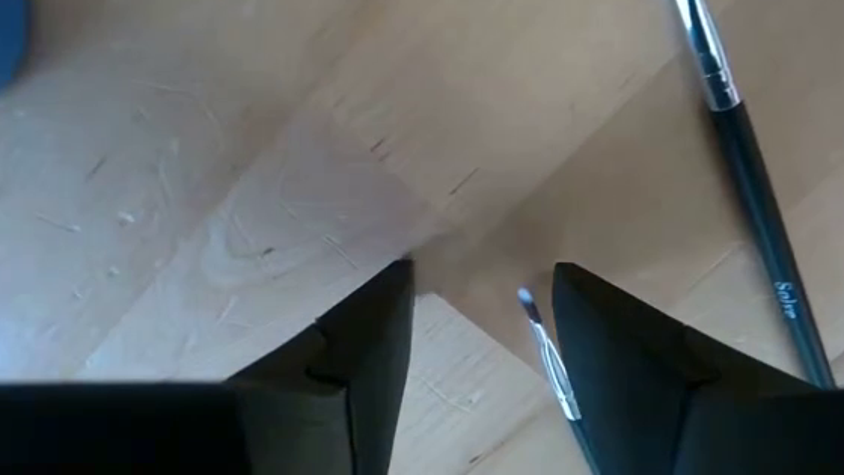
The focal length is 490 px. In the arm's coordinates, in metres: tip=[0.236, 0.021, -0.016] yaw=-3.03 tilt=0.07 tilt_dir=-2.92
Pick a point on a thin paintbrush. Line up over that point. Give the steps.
Thin paintbrush: at (549, 362)
Where the gripper would land: (488, 280)
Error right in the picture: about 0.016 m
Error up in the picture: about -0.023 m
Picture right, in the arm's axes = (cos(yaw), sin(yaw)) = (cos(-3.03), sin(-3.03)) = (-0.994, -0.111)
Picture up, in the arm's axes = (-sin(yaw), cos(yaw)) = (0.111, -0.994)
Move = error right * picture right + error up * picture up = 0.016 * (-0.994, -0.111) + (-0.023) * (0.111, -0.994) = (-0.018, 0.021) m
Target = tip + move = (0.236, 0.021) + (-0.018, 0.021) = (0.218, 0.042) m
Distance to move = sqrt((-0.018)^2 + 0.021^2) = 0.028 m
Lined up already (within 0.02 m)? 0.028 >= 0.02, so no
